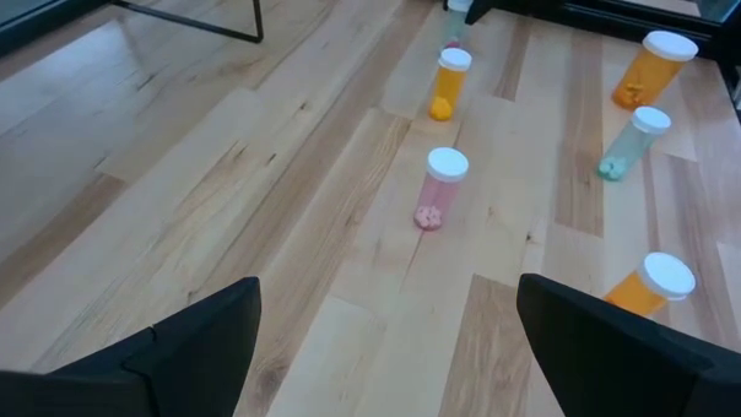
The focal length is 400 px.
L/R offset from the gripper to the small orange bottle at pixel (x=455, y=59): 7.8 centimetres to the right
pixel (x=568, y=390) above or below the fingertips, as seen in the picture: below
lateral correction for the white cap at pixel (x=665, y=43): right
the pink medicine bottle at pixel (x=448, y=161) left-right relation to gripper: right
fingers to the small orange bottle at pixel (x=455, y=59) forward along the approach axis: 27.3 centimetres
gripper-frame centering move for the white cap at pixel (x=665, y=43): 28.9 centimetres to the right, 9.0 centimetres up
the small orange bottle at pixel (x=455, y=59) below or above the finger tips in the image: above
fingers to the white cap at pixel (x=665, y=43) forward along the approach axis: 31.9 centimetres
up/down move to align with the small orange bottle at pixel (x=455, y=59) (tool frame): 7.3 centimetres up
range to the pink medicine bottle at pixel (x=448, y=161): 25.8 centimetres
